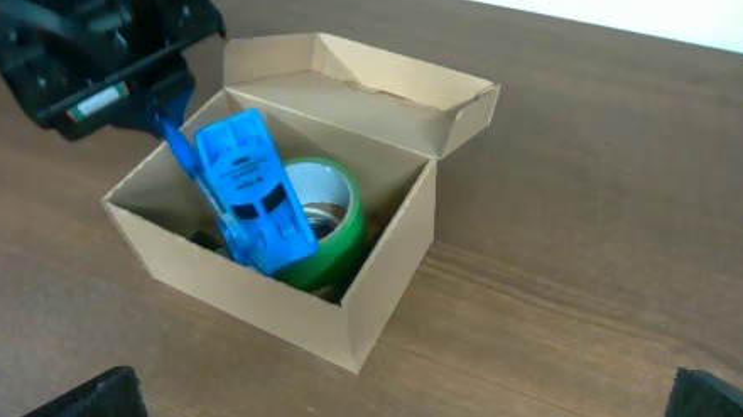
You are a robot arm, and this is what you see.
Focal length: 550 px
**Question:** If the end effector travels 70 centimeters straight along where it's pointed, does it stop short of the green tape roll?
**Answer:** No

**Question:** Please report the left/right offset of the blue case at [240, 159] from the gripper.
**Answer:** Left: 12.5 centimeters

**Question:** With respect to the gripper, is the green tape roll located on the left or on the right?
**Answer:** Left

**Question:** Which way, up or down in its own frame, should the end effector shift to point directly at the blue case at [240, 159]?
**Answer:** Down

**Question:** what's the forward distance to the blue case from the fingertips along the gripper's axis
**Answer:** Around 29.7 centimeters

